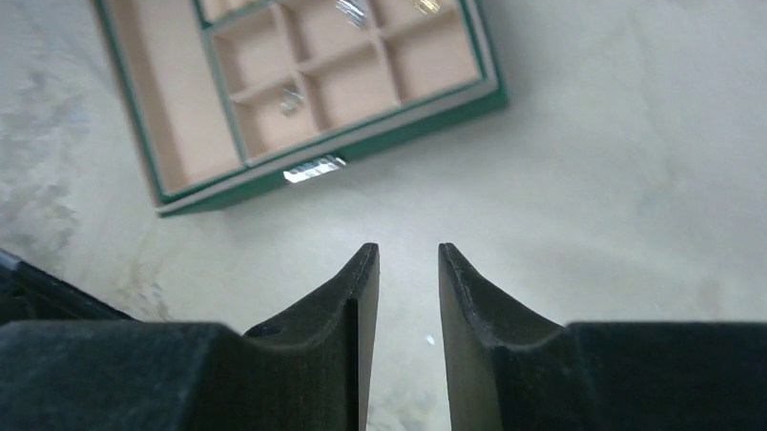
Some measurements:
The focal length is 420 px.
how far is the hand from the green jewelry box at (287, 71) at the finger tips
0.156 m.
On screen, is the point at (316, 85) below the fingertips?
No.
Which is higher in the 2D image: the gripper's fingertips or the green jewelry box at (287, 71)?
The green jewelry box at (287, 71).
